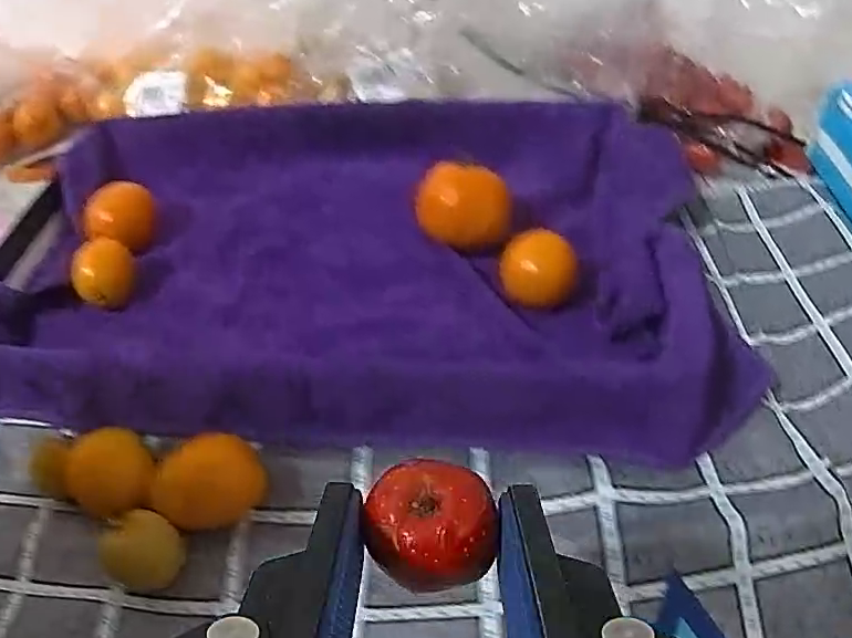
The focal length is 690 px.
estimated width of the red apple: 2.1 cm
